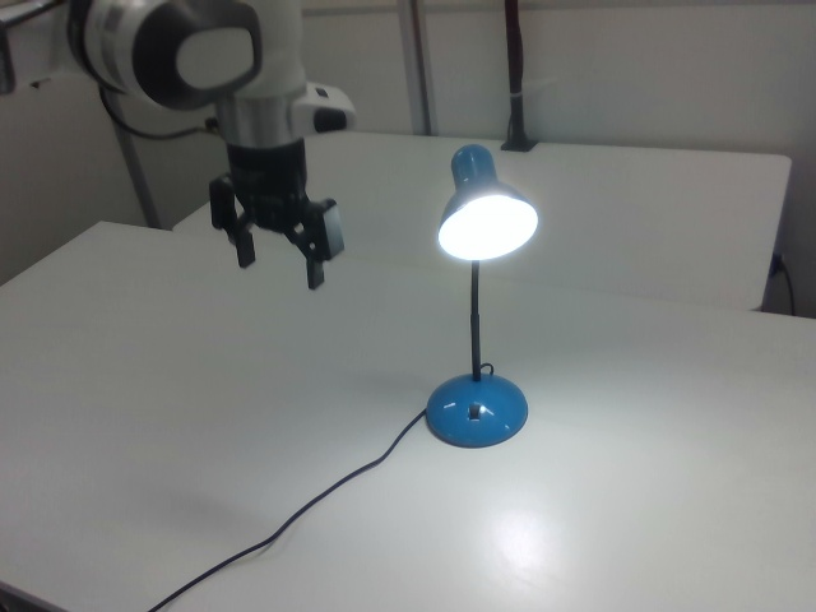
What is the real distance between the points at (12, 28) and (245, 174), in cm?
22.3
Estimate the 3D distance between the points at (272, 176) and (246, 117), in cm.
6.4
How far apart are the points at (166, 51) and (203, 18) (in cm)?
4.0
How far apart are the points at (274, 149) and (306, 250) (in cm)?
11.0
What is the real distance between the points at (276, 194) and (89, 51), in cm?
20.4
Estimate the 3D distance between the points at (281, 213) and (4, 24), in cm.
28.6
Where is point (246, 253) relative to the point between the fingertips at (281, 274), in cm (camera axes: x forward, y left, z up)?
0.6, 3.9, 2.4
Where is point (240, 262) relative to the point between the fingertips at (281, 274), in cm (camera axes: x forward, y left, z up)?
0.4, 4.6, 1.4
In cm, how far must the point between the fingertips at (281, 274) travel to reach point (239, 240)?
5.8
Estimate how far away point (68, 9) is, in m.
0.63
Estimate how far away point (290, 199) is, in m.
0.77
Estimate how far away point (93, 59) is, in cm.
62.9
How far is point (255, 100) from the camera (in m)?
0.69
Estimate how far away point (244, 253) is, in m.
0.85
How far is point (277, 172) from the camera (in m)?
0.74
